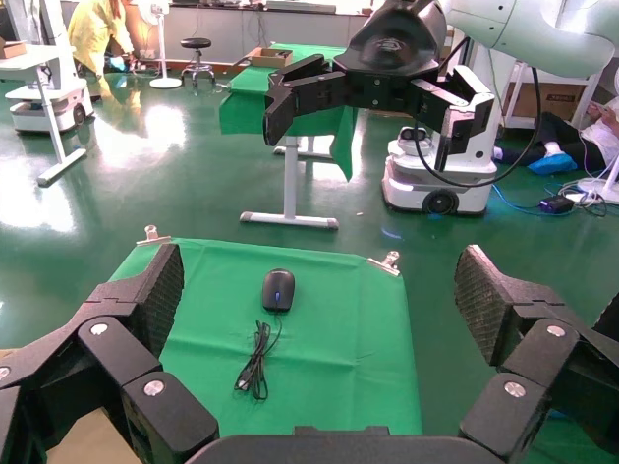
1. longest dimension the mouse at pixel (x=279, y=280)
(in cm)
8
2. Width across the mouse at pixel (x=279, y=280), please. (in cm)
6
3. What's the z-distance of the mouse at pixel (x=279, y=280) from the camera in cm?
80
